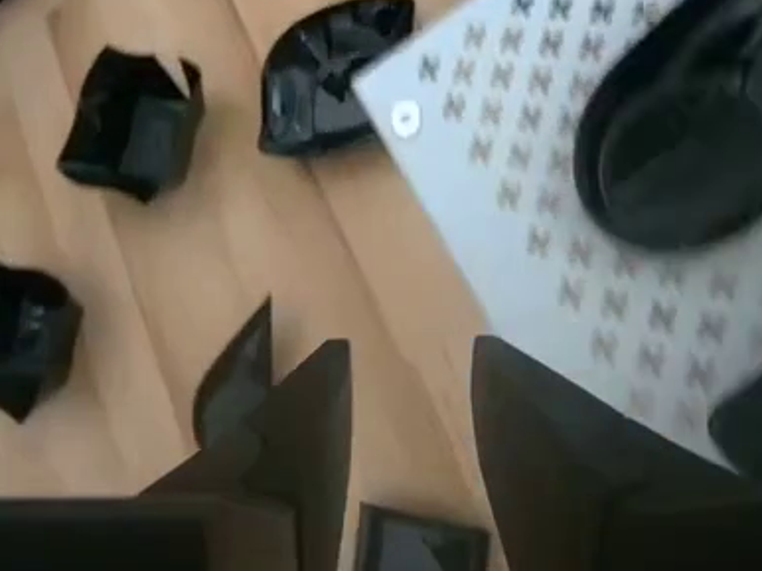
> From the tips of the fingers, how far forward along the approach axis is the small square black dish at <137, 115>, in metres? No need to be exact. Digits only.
0.30
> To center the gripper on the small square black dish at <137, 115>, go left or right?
left
